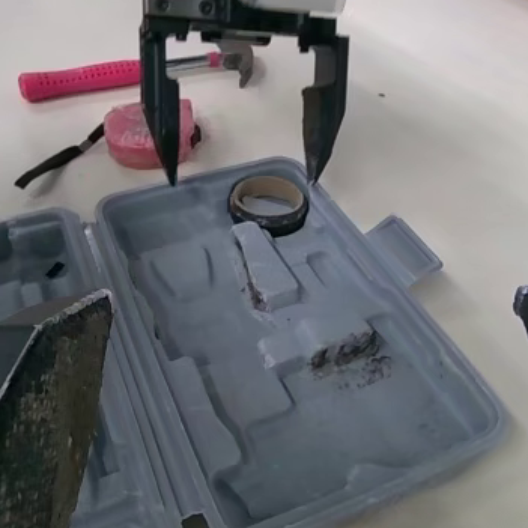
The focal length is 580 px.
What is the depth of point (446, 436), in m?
0.226
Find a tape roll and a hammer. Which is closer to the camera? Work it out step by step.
Tape roll: at (277, 223), depth ≈ 30.1 cm
Hammer: at (110, 75), depth ≈ 43.1 cm
Compare the depths: 30.1 < 43.1
Closer: tape roll
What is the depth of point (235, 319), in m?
0.264
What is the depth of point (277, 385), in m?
0.239
